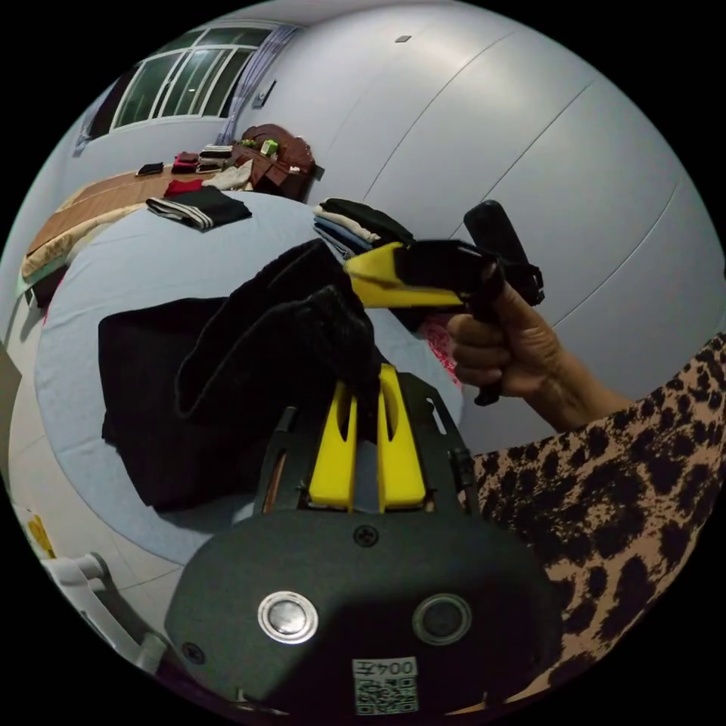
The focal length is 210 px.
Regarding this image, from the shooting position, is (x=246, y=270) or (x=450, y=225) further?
(x=450, y=225)

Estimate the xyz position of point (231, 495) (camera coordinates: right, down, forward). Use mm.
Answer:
(-204, 186, 248)

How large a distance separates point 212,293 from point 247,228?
0.401 meters

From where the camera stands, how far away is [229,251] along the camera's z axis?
507 mm

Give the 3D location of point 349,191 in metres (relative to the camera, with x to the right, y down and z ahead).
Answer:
(-0.127, -1.219, 1.142)

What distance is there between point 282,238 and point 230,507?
84.8 centimetres

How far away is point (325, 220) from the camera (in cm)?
80.8

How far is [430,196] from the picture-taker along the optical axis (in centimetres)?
86.8

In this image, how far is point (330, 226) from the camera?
0.809 meters

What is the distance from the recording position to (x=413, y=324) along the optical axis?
79.7cm

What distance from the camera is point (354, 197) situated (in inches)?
44.95

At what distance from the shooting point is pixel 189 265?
1.325ft

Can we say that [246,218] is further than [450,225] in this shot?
No

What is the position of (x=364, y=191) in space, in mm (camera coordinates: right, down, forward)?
(-18, -1143, 1074)

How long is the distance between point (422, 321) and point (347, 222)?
0.530 metres

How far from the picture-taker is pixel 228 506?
23.7 cm

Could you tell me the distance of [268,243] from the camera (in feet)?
2.056

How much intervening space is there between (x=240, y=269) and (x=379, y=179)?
3.568 feet

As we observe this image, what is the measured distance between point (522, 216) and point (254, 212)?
46.30 inches

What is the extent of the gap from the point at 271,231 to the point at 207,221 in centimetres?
25.3
